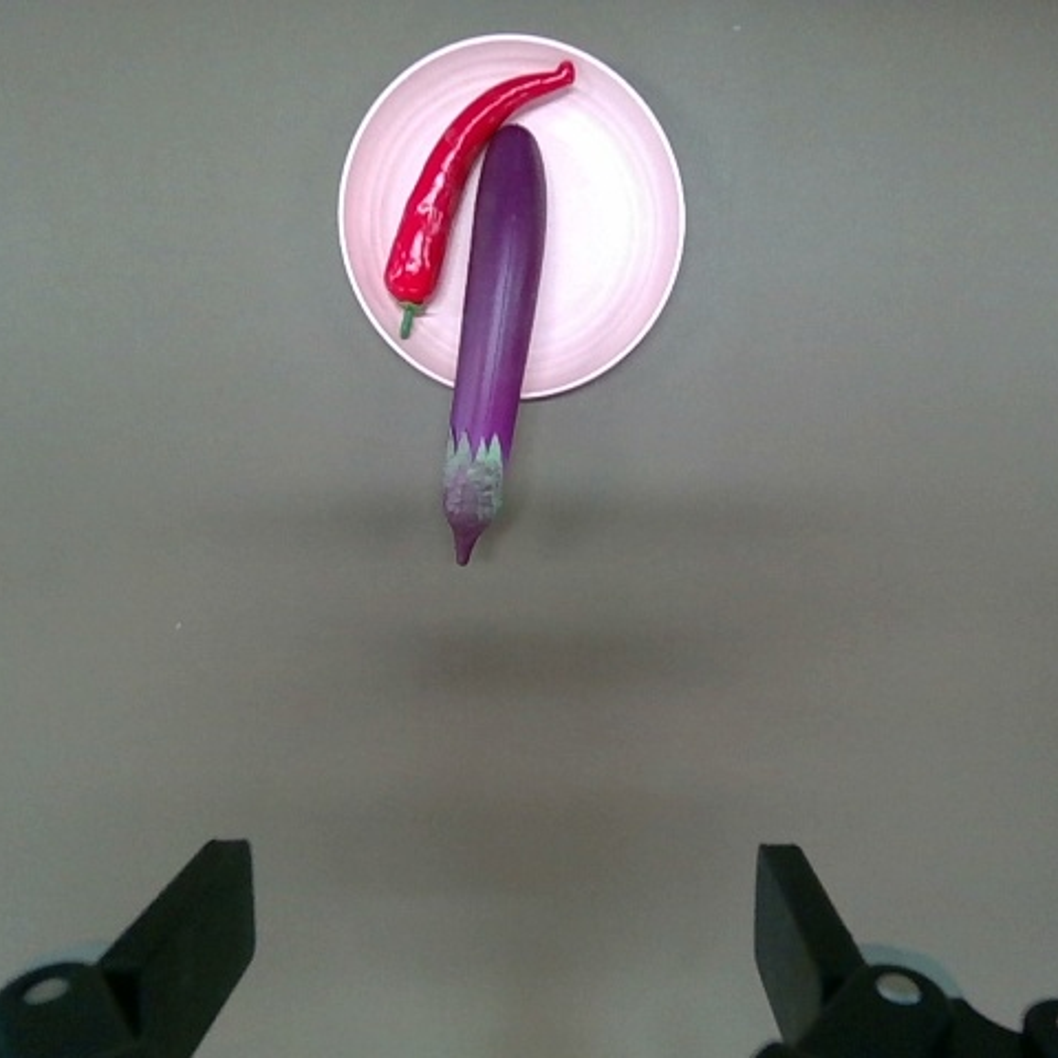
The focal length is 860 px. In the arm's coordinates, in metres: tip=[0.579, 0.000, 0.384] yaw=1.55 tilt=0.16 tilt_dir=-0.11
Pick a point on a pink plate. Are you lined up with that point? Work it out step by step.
Pink plate: at (609, 223)
Spot straight below the gripper: (553, 487)
Offset right in the picture ≈ 0.037 m
Offset up in the picture ≈ 0.157 m
Picture right, in the arm's axes = (cos(yaw), sin(yaw)) = (cos(1.55), sin(1.55)) = (0.021, 1.000)
Picture up, in the arm's axes = (-sin(yaw), cos(yaw)) = (-1.000, 0.021)
Move = offset right × picture right + offset up × picture up = 0.037 × (0.021, 1.000) + 0.157 × (-1.000, 0.021) = (-0.156, 0.040) m
Target = tip + move = (0.579, 0.000) + (-0.156, 0.040) = (0.423, 0.040) m
Distance to move = √((-0.156)² + 0.040²) = 0.161 m
Lined up (within 0.02 m)? 0.161 ≥ 0.02, so no
